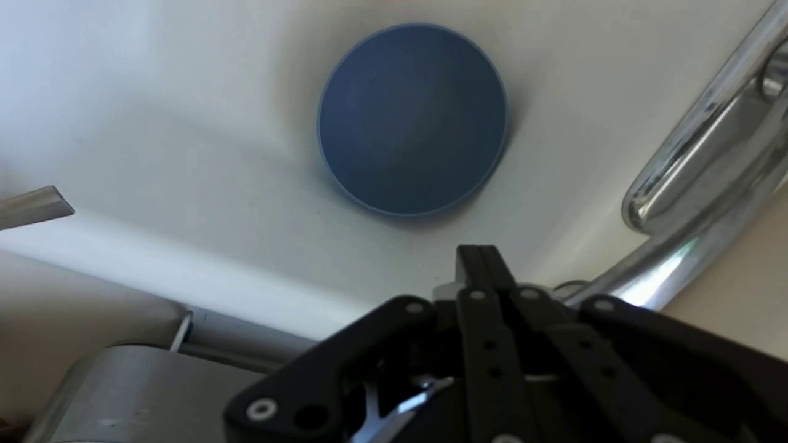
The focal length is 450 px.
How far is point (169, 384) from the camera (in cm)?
26.3
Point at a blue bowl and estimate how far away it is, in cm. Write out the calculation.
Location: (411, 115)
Opposite edges: (411, 24), (411, 215)
Size in pixels = 215 − 24 = 191 px
True size ≈ 17.3 cm
Depth = focal length × true size ÷ size in pixels = 450 × 17.3 ÷ 191 = 40.8 cm
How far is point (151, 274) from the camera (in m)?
0.294
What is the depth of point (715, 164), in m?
0.306
